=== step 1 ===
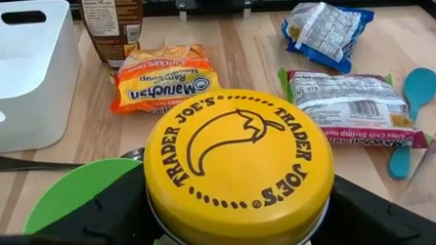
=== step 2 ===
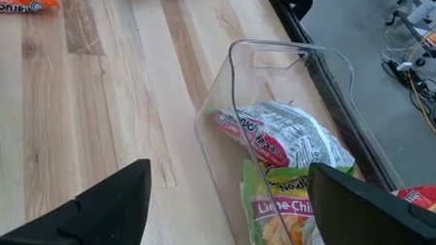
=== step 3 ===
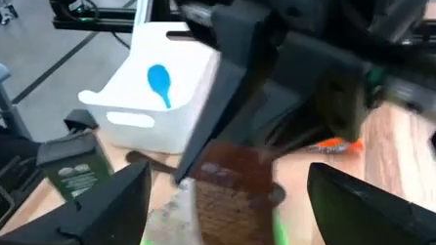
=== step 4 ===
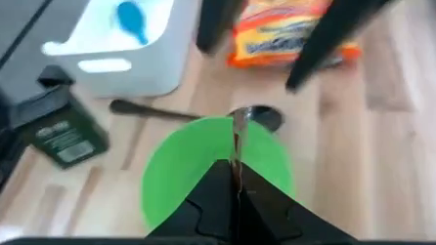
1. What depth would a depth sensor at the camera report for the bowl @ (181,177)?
11.5 inches
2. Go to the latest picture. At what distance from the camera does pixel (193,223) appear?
2.5 inches
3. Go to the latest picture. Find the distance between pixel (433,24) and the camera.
13.8 inches
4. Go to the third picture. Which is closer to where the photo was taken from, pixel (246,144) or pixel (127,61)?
pixel (246,144)
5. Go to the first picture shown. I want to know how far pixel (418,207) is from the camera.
11.0 inches
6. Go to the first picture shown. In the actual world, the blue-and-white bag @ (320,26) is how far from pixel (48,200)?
14.7 inches
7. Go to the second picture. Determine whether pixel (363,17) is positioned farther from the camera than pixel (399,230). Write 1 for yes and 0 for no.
1
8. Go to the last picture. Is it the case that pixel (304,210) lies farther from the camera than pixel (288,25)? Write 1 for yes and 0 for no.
0
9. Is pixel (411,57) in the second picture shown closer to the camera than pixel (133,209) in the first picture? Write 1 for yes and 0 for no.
0
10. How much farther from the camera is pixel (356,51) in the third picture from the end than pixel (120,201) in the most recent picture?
91.5 inches
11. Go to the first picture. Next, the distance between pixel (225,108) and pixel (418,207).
10.4 inches
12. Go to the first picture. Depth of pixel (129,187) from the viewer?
3.2 inches
